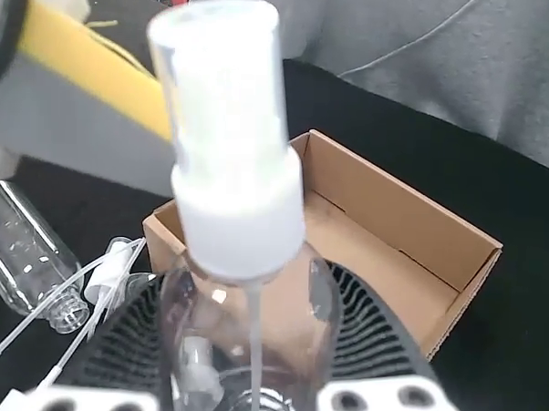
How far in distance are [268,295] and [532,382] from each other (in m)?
0.220

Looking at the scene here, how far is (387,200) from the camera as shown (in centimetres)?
28.3

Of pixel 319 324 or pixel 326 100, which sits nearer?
pixel 319 324

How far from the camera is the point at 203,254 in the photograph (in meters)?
0.091

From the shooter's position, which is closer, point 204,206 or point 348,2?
point 204,206

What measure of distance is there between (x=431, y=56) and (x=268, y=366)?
15.07 inches

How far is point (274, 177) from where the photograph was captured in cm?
8.3

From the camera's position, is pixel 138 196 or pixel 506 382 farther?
pixel 138 196

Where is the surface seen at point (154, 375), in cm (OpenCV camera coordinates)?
(-2.5, 3.5, 8.6)

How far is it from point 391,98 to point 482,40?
10.3cm

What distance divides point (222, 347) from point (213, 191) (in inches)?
1.50

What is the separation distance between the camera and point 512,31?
0.354 meters

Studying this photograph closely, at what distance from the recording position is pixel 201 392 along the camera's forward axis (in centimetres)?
9.8

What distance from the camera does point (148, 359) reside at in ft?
0.295

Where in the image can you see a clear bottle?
(243, 321)

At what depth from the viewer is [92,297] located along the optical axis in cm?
23.6

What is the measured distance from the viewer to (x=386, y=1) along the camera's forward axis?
388mm

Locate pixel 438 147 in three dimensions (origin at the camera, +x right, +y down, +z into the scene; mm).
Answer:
(154, -55, 393)
